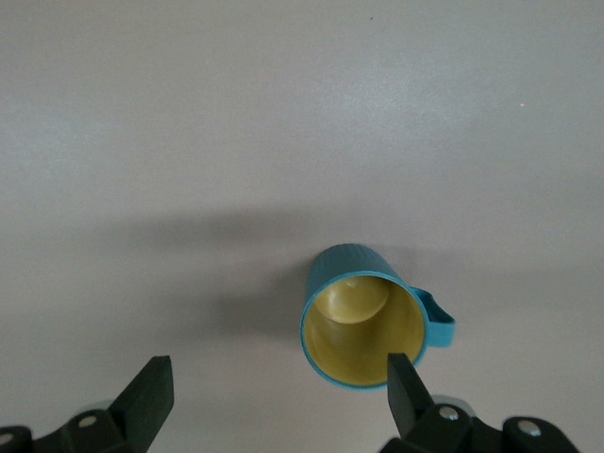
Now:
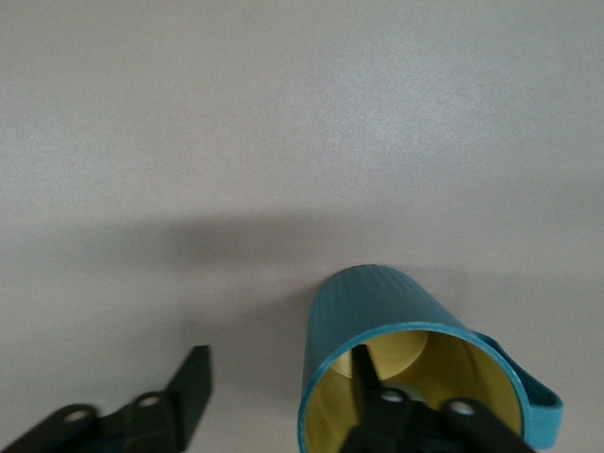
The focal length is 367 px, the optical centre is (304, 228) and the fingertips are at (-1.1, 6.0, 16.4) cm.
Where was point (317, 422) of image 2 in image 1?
[316, 344]
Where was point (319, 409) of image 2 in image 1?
[316, 337]
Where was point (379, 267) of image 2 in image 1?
[355, 245]
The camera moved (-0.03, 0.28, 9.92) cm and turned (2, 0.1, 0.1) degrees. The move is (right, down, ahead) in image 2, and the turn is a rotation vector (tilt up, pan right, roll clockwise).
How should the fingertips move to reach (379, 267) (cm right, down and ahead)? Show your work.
In image 1: (355, 245)
Lens distortion: small
With the camera's turn undone = (355, 245) rotated by (-2, -0.1, -0.1) degrees = (355, 258)
Parallax in x = 355 − 379 = -24 px
Pixels from centre = 355 − 304 = 51 px
Depth = (focal length × move right − pixels from centre × move ahead) ÷ parallax = (367 × (-0.03) − 51 × 9.92) ÷ (-24) = (-11.01 − 505.92) ÷ (-24) = -516.93 ÷ (-24) = 21.5 cm
Right of the camera = (x − centre x) × depth ÷ focal length = (379 − 304) × 21.5 ÷ 367 = 4.4 cm
Down from the camera = (y − centre y) × depth ÷ focal length = (267 − 228) × 21.5 ÷ 367 = 2.3 cm
Offset = (right, down, depth) − fingertips = (4.4, 2.3, 21.5) − (-1.1, 6.0, 16.4) = (5.5, -3.7, 5.1) cm
Would closing now pinch that exact spot? no
